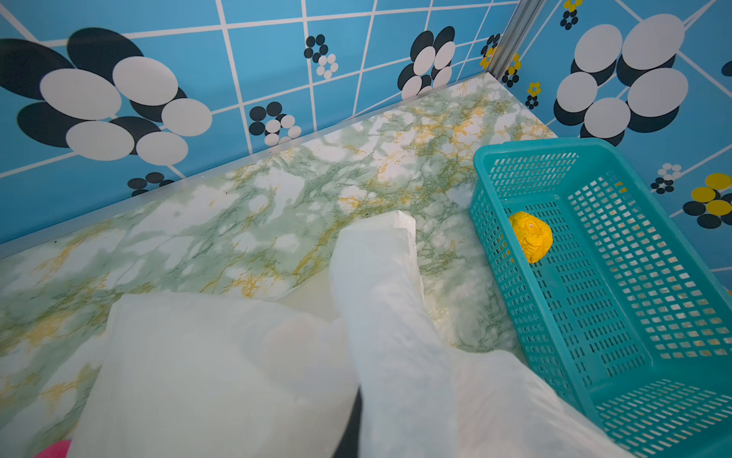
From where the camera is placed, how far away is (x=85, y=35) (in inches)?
9.45

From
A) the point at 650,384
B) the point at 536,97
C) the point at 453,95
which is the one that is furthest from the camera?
the point at 536,97

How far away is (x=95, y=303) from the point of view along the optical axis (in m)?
0.29

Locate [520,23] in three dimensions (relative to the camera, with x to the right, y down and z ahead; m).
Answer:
(0.306, -0.390, 0.567)

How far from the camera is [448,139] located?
0.50 metres

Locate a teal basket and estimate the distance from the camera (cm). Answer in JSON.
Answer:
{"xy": [594, 148], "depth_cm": 41.2}

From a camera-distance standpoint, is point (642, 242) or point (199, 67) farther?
point (642, 242)

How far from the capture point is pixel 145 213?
1.133 ft

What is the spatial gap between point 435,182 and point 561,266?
236 millimetres

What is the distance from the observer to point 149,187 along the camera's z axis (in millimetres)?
380

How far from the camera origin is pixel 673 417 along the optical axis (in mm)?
271

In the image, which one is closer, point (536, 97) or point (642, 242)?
point (642, 242)

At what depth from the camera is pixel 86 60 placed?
0.25 meters

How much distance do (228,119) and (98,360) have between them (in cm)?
30.2

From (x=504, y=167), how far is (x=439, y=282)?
189mm

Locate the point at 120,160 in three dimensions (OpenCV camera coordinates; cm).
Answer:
(-34.0, -6.3, 33.3)

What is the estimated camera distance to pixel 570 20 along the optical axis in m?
0.52

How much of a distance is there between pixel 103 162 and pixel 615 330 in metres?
0.73
